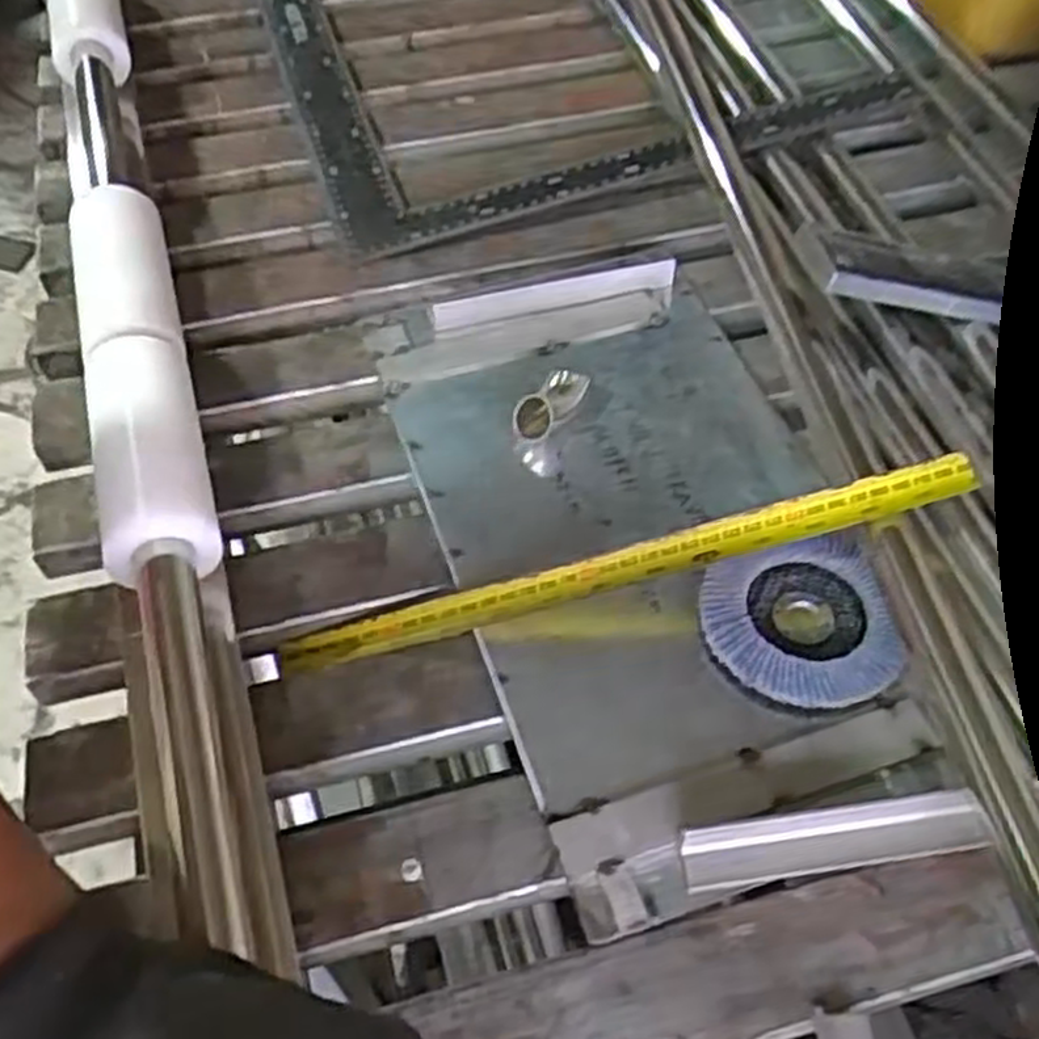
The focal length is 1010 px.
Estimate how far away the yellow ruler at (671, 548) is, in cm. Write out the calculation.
Opposite edges: (284, 662), (971, 473)
Physical size ~ 33.6 cm
Apparent size = sqrt((971 - 284)**2 + (662 - 473)**2) = 713 px
Distance = focal length * physical size / apparent size = 1010 * 33.6 / 713 = 47.6 cm
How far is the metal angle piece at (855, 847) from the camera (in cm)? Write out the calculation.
Opposite edges: (683, 865), (984, 814)
Physical size ~ 12.3 cm
Apparent size = sqrt((984 - 683)**2 + (865 - 814)**2) = 305 px
Distance = focal length * physical size / apparent size = 1010 * 12.3 / 305 = 40.7 cm
